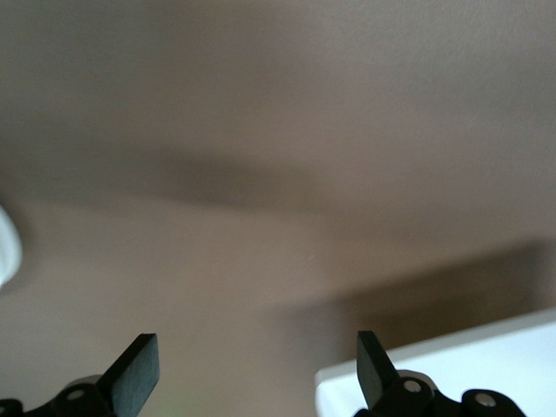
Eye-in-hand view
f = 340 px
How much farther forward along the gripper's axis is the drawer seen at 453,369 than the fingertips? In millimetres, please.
99
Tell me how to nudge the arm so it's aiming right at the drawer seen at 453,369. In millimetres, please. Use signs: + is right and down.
+149, +74
